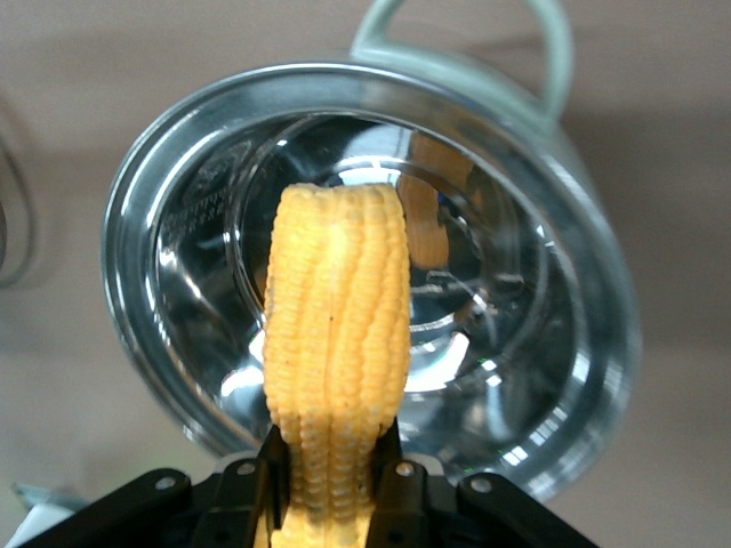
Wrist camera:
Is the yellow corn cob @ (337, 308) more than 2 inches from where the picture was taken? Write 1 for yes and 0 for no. 1
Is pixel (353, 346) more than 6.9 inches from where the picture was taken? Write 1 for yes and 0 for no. 0
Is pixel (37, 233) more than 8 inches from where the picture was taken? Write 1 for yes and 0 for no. 1
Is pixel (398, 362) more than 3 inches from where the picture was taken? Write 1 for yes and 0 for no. 1
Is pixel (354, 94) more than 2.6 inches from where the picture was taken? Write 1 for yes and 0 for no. 1
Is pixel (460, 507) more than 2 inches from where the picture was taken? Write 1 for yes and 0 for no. 1
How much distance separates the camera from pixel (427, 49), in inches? Looks like 9.7 inches.
